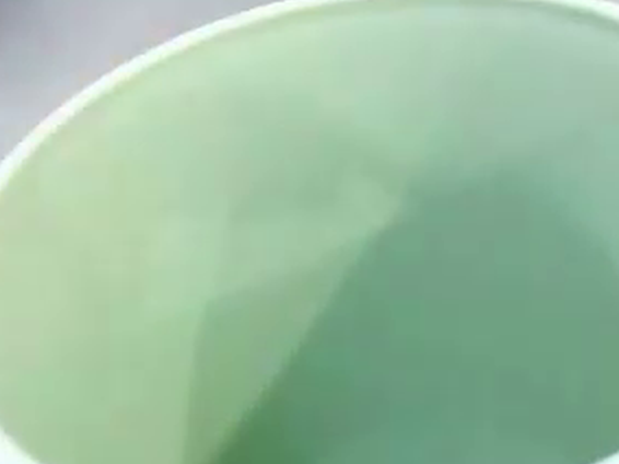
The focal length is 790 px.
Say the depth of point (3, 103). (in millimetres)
2709 mm.

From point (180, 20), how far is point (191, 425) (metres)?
Roughly 2.933 m in a straight line.

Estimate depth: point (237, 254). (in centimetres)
Roughly 11.3 cm.

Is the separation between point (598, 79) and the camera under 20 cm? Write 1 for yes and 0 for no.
1

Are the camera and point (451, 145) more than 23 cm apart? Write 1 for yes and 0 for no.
0

